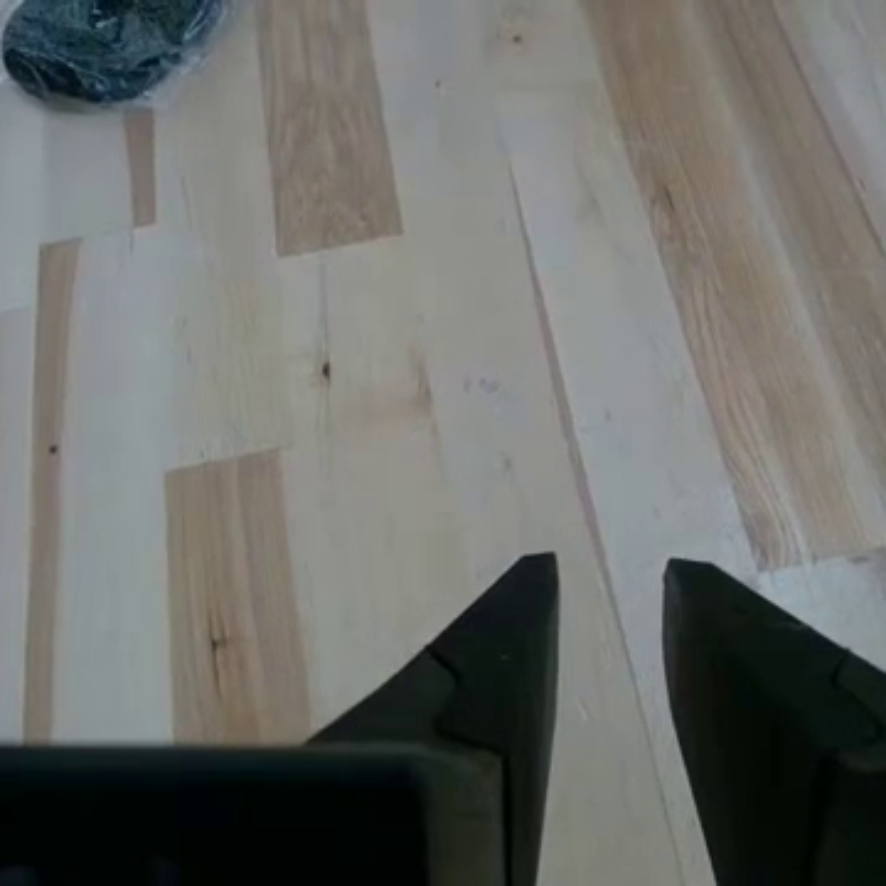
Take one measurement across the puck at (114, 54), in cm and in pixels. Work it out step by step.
True size ≈ 7.7 cm
Endpoints: (1, 54), (198, 54)
Size in the image = 198 − 1 = 197 px
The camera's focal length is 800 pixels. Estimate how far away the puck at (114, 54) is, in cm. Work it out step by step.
Distance from the camera = focal length × true size ÷ size in the image = 800 × 7.7 ÷ 197 = 31.3 cm
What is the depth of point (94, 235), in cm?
29.6
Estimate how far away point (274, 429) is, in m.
0.264
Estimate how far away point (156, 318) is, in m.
0.282
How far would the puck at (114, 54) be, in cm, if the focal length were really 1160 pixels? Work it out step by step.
Distance from the camera = focal length × true size ÷ size in the image = 1160 × 7.7 ÷ 197 = 45.3 cm
